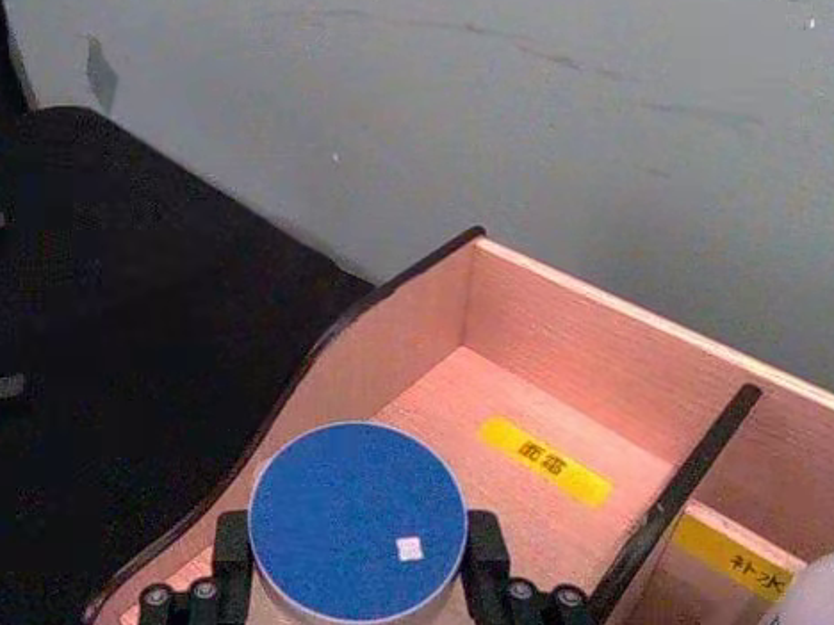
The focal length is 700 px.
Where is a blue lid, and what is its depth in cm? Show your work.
Position in the image: (359, 519)
Endpoints: (250, 523), (466, 523)
Size in the image = 466 - 250 = 216 px
True size ≈ 4.4 cm
Distance = focal length × true size / size in the image = 700 × 4.4 / 216 = 14.3 cm
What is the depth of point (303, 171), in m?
0.488
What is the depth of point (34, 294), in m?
0.481
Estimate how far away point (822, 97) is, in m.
0.233
